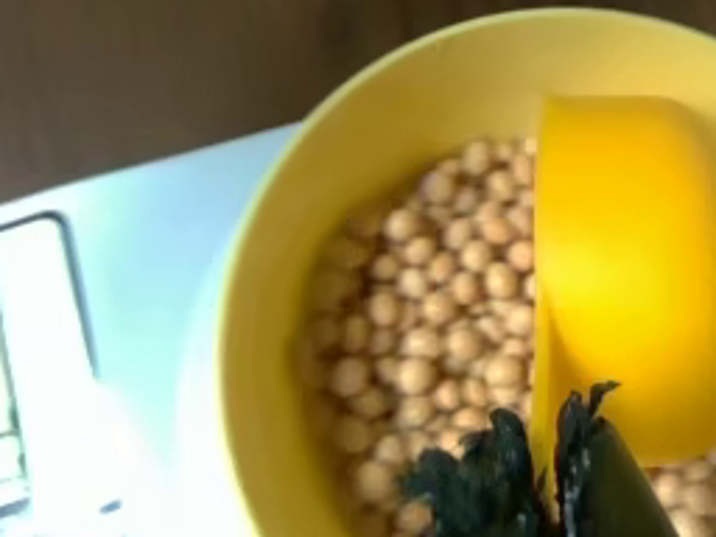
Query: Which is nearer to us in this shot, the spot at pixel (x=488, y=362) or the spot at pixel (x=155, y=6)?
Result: the spot at pixel (x=488, y=362)
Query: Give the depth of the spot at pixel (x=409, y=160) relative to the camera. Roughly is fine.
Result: 0.18 m
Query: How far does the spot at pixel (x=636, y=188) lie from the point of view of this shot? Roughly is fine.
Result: 0.13 m
